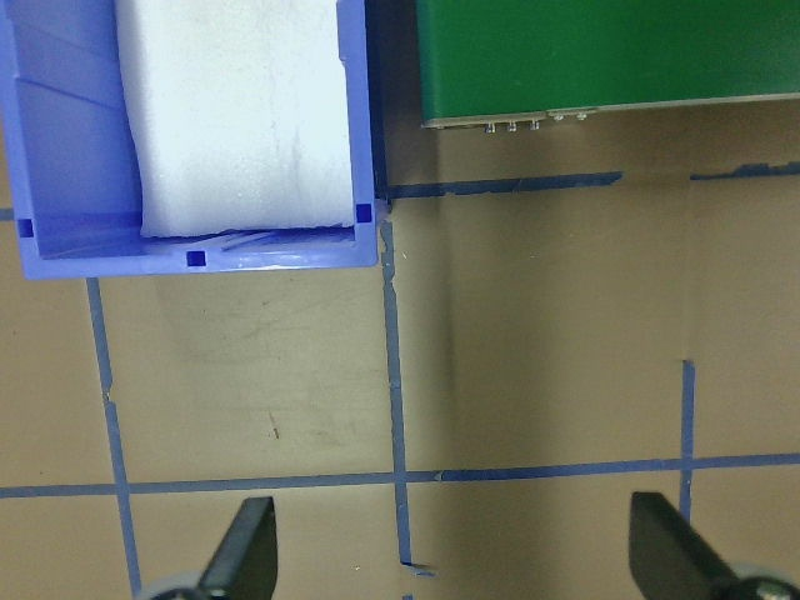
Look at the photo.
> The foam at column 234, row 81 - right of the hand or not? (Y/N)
N
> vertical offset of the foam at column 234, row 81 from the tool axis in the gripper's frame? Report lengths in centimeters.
up 18.4 cm
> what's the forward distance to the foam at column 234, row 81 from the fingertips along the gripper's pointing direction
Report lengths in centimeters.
27.1 cm
